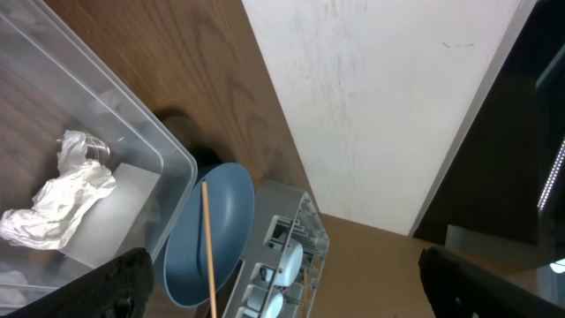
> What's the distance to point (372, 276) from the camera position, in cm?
Approximately 106.5 cm.
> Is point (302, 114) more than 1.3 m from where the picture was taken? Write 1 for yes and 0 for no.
0
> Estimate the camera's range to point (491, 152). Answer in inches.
Approximately 22.6 in.
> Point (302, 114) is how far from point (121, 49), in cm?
Approximately 41.7 cm.
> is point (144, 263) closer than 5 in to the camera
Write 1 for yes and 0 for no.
1
